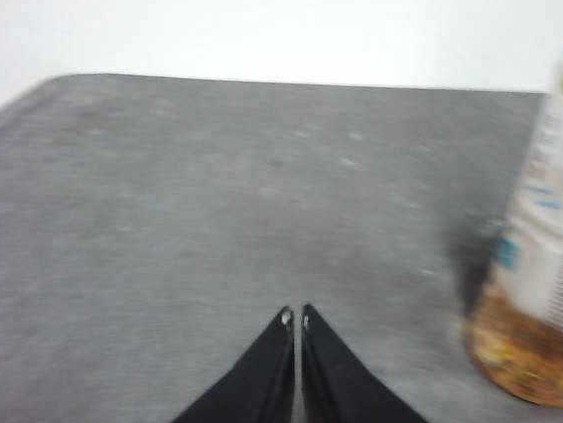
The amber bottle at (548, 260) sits twenty centimetres from the camera.
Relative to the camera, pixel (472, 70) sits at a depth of sixty-eight centimetres.
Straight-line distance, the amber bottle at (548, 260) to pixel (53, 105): sixty centimetres.
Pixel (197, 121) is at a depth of fifty-seven centimetres.
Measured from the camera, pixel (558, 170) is nineteen centimetres away.
